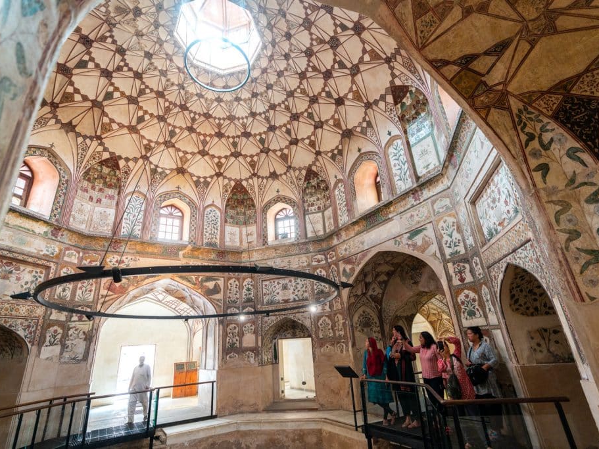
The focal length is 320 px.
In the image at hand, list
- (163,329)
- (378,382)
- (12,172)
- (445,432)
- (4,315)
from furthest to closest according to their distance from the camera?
(163,329), (4,315), (378,382), (445,432), (12,172)

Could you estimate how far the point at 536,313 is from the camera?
5.39 meters

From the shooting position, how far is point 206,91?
1075cm

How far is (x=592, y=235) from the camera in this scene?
11.5 feet

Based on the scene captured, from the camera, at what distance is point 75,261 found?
9.31m

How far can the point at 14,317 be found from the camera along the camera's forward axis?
788 cm

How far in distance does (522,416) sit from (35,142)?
1222cm

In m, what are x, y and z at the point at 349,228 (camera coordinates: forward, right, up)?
(10.08, 1.57, -0.12)

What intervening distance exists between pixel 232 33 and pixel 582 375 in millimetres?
12250

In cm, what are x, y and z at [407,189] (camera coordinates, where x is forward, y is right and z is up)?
(818, 275, 91)

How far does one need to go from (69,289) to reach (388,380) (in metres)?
8.56

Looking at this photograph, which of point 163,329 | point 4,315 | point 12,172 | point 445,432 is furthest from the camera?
point 163,329

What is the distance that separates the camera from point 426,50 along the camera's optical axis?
3718 millimetres

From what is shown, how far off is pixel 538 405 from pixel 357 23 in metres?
8.78

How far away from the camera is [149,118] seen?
1058 cm

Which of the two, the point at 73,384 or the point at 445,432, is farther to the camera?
the point at 73,384

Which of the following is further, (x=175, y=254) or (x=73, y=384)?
(x=175, y=254)

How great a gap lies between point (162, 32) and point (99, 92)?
8.30 ft

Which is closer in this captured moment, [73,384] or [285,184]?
[73,384]

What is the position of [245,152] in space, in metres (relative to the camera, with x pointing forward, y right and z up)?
(11.91, -1.97, 2.66)

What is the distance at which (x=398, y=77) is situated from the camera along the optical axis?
27.6 feet

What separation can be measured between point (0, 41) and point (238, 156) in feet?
36.1

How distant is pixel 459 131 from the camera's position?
6.26 meters
